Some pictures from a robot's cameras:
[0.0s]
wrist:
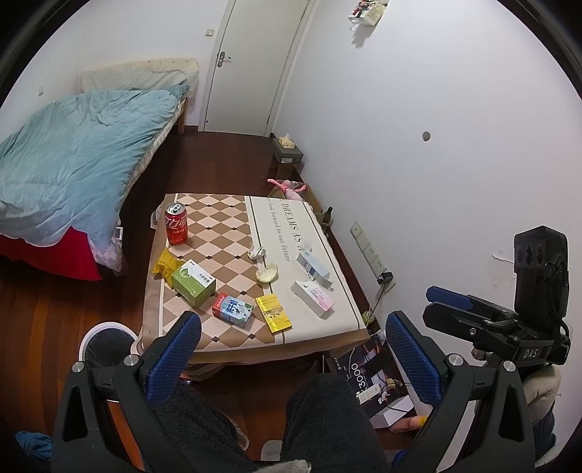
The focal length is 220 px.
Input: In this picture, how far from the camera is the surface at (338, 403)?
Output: Roughly 38.8 centimeters
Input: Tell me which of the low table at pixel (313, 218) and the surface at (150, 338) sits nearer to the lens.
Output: The surface at (150, 338)
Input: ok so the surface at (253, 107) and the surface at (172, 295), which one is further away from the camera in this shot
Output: The surface at (253, 107)
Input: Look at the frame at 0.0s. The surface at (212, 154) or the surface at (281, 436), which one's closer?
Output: The surface at (281, 436)
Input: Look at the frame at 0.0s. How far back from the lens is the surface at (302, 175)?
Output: Roughly 190.3 centimeters
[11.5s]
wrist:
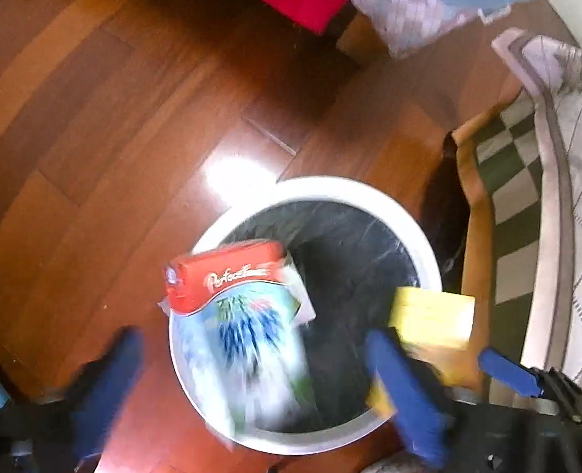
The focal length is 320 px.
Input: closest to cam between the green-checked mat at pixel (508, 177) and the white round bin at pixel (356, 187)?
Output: The white round bin
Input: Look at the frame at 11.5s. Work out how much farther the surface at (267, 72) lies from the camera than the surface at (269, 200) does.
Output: Roughly 30.2 centimeters
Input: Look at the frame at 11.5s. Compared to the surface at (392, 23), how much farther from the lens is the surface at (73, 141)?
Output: Roughly 6.2 centimeters
